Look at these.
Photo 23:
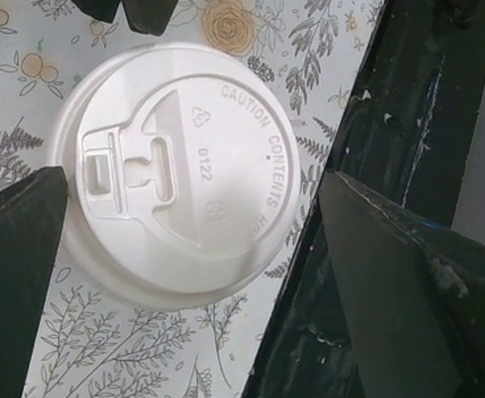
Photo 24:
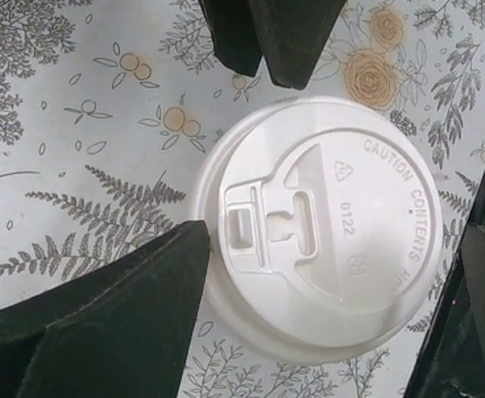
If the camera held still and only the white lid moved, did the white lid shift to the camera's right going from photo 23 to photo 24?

yes

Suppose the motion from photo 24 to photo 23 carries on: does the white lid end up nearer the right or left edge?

left

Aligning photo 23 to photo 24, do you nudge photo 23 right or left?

right

